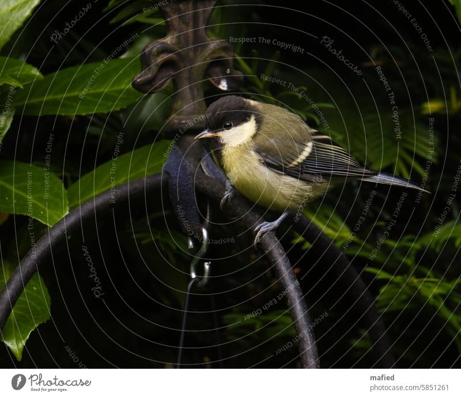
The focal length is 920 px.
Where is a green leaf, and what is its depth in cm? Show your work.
Position in the image: (82, 89)
Edge pixels: (14, 103), (140, 70)
Span in pixels = √((140 - 14)² + (103 - 70)²) = 130 px
True span ≈ 8.2 cm
Distance from the camera = focal length · true span / span in pixels = 920 · 8.2 / 130 = 58.0 cm
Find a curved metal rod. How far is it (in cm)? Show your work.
Position in the image: (272, 256)
Edge pixels: (184, 137), (317, 367)
Span in pixels = √((317 - 184)² + (367 - 137)²) = 266 px
True span ≈ 13.6 cm
Distance from the camera = focal length · true span / span in pixels = 920 · 13.6 / 266 = 47.0 cm
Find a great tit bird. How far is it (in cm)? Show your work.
Position in the image: (278, 157)
Edge pixels: (206, 129), (423, 190)
Span in pixels = √((423 - 206)² + (190 - 129)²) = 225 px
True span ≈ 13.9 cm
Distance from the camera = focal length · true span / span in pixels = 920 · 13.9 / 225 = 56.8 cm
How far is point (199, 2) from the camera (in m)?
0.52
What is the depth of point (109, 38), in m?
0.66
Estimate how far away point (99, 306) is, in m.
0.65
